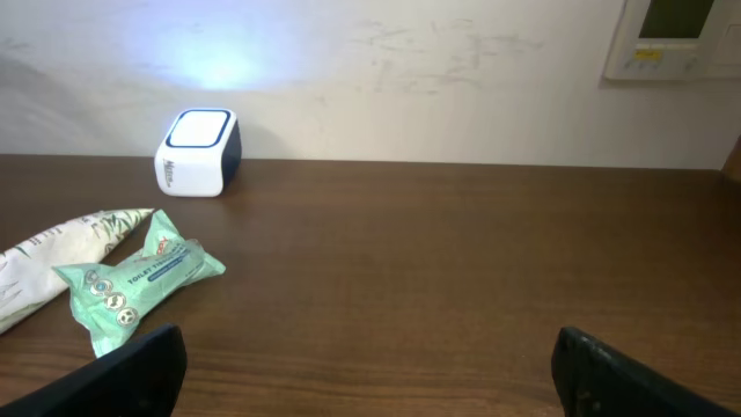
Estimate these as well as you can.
Figure out whether the green packet located at column 117, row 293 lies left or right of the hand. Answer in JSON.

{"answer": "left"}

Report the distance the green packet located at column 117, row 293 lies ahead of the fingertips along the gripper's heading. Use inches. Roughly is fine. Answer in JSON.

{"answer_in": 6}

